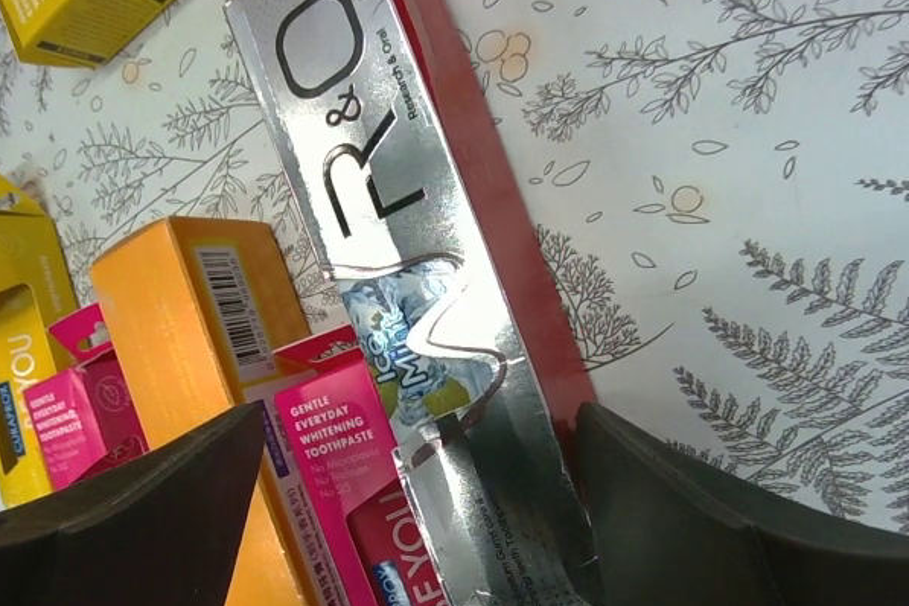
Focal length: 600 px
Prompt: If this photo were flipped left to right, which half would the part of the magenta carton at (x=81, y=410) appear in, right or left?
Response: right

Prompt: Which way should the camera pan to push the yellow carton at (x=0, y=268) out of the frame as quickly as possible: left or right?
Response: right

